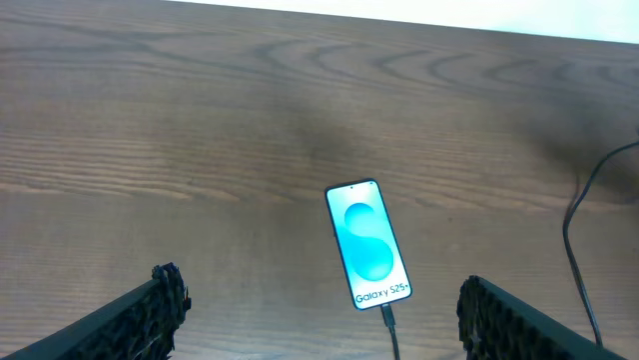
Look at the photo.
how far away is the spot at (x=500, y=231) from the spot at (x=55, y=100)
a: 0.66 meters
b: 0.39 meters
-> a
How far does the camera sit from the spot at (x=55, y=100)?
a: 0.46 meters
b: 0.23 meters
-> a
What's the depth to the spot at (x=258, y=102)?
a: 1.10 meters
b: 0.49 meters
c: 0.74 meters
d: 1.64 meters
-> b
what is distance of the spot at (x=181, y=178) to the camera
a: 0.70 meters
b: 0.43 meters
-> b
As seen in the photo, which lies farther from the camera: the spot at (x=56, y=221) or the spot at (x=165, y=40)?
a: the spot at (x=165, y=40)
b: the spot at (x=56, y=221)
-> a
